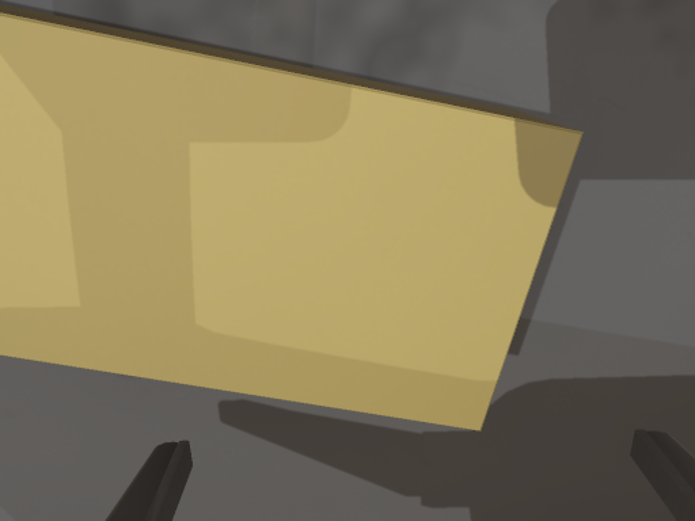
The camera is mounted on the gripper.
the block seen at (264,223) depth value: 0.071 metres.
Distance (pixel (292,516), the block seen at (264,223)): 0.085 metres.
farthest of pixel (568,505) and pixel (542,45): Pixel (568,505).
